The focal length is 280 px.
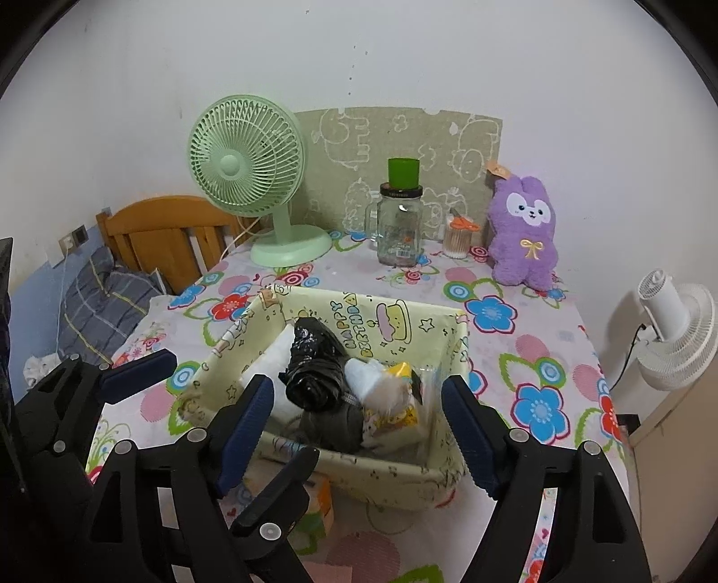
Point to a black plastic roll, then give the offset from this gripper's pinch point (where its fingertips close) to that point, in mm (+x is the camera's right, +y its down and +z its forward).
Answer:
[314,371], offset (-32, 11, 70)

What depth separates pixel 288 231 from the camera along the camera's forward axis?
538mm

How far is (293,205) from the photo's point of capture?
2.058 feet

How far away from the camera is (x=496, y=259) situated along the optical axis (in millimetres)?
443

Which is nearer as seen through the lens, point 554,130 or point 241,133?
point 241,133

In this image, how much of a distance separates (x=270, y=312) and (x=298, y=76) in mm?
521

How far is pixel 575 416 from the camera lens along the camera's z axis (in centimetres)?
22.6

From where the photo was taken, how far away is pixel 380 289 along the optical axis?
0.43m

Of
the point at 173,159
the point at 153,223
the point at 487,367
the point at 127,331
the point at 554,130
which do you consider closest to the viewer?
the point at 487,367

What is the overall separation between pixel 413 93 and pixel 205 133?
0.38m

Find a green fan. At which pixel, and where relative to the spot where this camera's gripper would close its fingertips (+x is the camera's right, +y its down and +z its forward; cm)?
(247,161), offset (-16.3, -25.3, 21.8)

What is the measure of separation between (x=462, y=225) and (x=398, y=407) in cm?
36.4

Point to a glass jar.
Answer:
(400, 224)

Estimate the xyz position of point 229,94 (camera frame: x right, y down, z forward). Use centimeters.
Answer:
(-30.9, -51.5, 46.7)

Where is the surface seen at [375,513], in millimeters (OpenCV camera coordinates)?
(16, 171, 183)

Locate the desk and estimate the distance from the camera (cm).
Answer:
[529,354], 30.8 cm

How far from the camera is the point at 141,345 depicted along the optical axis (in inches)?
13.39

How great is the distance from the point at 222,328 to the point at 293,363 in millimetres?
204

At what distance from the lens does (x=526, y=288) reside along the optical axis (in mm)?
426

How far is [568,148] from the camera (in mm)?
364

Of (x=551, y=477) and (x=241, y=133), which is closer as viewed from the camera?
(x=551, y=477)

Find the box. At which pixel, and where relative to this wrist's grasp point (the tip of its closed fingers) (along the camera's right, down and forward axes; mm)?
[395, 481], offset (20, 58, -1)

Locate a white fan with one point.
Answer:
[672,327]
